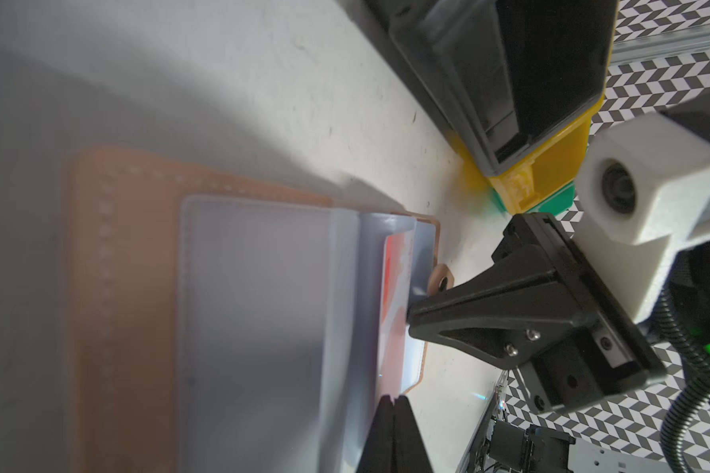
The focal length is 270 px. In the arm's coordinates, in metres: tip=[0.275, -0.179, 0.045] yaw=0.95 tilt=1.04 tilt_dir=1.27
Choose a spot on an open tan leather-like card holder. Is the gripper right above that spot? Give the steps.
Open tan leather-like card holder: pixel (115, 284)
Going straight down, the gripper lands at: (332, 378)
Gap right in the picture ≈ -0.057 m
Gap up in the picture ≈ 0.054 m
Picture right, in the arm's axes = (cos(yaw), sin(yaw)) = (cos(0.95), sin(0.95)) = (0.582, 0.813)
Picture up, in the arm's axes = (-sin(yaw), cos(yaw)) = (-0.813, 0.582)
Move = gap right × picture right + gap up × picture up = -0.057 × (0.582, 0.813) + 0.054 × (-0.813, 0.582) = (-0.077, -0.015) m
Target = tip + move = (0.275, -0.179) + (-0.077, -0.015) = (0.198, -0.194) m
Length of the move = √((-0.077)² + (-0.015)²) = 0.078 m
Lined up (within 0.02 m)? 0.078 ≥ 0.02, so no
